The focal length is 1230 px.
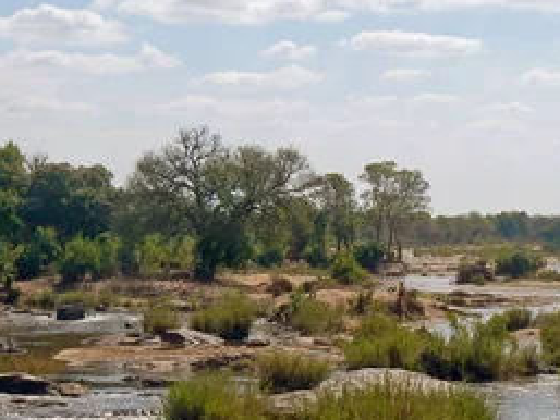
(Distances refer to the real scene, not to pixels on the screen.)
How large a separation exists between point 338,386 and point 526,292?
159 ft

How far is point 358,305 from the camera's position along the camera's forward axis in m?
50.7

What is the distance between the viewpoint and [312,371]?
2939 centimetres

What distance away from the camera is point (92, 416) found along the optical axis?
1042 inches

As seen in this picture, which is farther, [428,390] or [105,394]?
[105,394]

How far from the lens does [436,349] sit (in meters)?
31.9

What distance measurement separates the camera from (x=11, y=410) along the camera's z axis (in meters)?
27.4

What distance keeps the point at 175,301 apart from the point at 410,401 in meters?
43.7

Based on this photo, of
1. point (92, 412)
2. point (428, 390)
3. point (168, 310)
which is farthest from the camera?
point (168, 310)

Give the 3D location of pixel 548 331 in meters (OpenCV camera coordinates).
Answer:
(8.18, 3.73, 36.93)

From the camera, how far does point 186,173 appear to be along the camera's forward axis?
73.3m

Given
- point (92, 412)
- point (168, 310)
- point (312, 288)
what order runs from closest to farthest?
point (92, 412) < point (168, 310) < point (312, 288)

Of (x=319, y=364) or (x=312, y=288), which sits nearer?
(x=319, y=364)

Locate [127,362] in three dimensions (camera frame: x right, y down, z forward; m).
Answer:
(-4.61, 4.65, 37.70)

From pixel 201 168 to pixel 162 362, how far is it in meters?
36.7

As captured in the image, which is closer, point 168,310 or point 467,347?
point 467,347

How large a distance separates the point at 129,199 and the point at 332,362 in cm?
4137

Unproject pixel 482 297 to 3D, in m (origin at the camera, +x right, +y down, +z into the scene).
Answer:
(11.22, 4.83, 67.32)

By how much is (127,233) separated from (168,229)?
2895 millimetres

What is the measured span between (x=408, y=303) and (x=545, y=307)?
9228 mm

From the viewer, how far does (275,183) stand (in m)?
73.5

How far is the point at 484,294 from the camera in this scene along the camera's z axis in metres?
69.6

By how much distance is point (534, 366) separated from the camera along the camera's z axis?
109 ft
